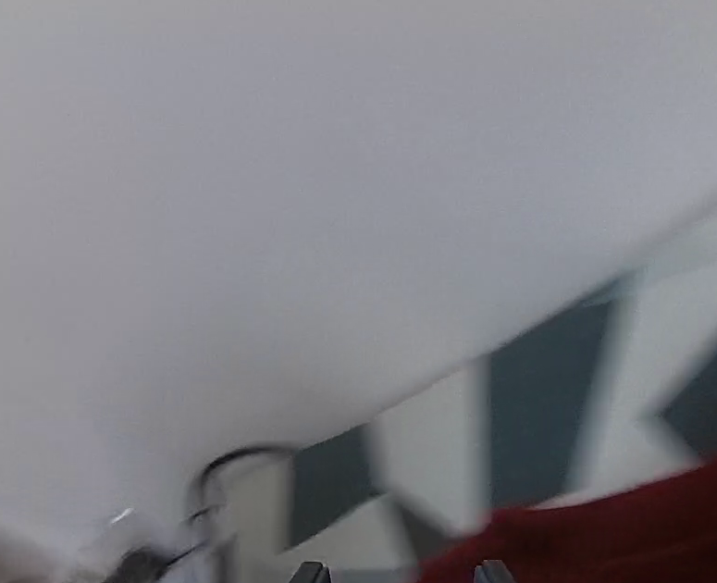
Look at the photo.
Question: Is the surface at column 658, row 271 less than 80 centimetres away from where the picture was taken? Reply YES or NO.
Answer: YES

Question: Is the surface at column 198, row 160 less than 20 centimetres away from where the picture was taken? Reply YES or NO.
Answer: NO

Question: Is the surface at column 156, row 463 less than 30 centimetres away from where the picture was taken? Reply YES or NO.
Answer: NO

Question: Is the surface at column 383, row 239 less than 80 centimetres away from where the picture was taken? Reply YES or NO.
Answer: YES

